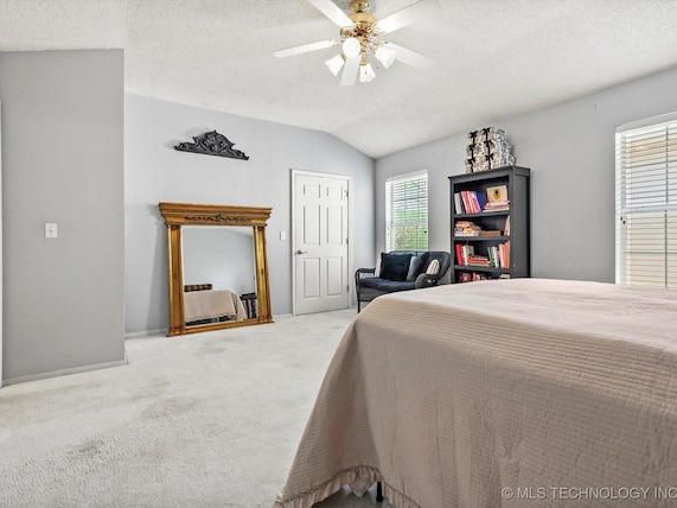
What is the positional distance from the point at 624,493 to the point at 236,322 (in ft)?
14.0

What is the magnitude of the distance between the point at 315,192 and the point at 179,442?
403 cm

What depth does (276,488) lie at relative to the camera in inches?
61.2

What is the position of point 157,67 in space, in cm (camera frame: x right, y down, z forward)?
(-167, -172, 357)

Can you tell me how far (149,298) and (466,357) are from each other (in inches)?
159

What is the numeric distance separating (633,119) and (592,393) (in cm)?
343

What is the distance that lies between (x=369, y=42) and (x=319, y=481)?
267 cm

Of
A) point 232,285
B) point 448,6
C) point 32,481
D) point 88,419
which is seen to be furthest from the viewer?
point 232,285

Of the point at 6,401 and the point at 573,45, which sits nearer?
the point at 6,401

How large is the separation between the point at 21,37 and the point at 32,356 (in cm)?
224

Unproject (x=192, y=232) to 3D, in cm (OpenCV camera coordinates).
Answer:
(-169, -25, 449)

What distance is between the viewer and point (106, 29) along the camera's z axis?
2.79m

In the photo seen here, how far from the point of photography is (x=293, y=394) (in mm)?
2525

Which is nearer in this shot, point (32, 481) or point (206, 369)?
point (32, 481)

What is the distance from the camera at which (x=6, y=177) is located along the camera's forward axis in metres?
2.75

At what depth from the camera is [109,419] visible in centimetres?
218

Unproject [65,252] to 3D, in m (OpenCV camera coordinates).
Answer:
(-2.08, -0.01, 2.96)

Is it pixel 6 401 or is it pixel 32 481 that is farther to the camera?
pixel 6 401

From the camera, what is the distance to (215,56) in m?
3.41

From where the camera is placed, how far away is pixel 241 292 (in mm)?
4733

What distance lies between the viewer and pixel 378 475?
139 centimetres

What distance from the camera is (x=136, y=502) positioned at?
4.81 feet

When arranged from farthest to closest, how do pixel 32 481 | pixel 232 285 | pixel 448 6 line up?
pixel 232 285 → pixel 448 6 → pixel 32 481
